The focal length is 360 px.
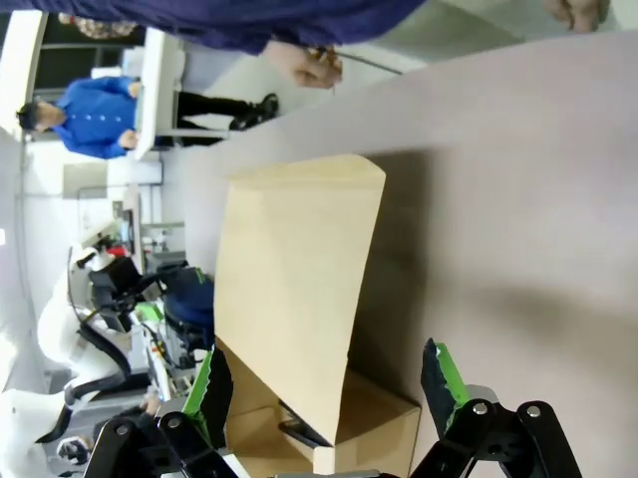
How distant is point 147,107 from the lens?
1480 millimetres

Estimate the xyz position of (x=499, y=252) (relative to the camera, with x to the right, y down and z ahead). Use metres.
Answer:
(0.112, 0.003, 0.207)

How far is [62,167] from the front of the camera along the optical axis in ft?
14.921

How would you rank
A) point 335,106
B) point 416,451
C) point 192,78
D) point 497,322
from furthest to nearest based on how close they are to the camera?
point 192,78, point 335,106, point 416,451, point 497,322

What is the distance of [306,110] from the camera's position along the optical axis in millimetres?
375

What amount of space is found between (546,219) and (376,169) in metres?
0.106

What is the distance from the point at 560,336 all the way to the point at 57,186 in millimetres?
6138

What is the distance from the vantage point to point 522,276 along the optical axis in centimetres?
19.4

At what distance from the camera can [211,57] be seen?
3344 mm

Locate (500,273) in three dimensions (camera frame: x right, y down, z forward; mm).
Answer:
(113, 16, 207)

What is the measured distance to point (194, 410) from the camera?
11.7cm

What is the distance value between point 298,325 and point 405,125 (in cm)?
17.0

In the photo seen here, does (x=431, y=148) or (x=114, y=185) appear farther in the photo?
(x=114, y=185)

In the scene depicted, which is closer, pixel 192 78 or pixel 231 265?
pixel 231 265

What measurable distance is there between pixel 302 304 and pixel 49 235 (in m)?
5.967

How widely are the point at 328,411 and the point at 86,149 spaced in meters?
2.167

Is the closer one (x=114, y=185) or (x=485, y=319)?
(x=485, y=319)

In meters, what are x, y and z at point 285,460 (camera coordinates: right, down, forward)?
(-0.045, 0.285, 0.426)

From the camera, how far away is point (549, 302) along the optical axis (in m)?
0.179

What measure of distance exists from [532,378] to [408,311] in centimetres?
11.3

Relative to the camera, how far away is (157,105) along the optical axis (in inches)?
53.74

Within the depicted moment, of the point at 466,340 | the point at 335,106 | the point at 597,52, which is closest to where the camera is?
the point at 597,52

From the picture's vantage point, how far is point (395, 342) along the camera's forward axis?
11.44 inches
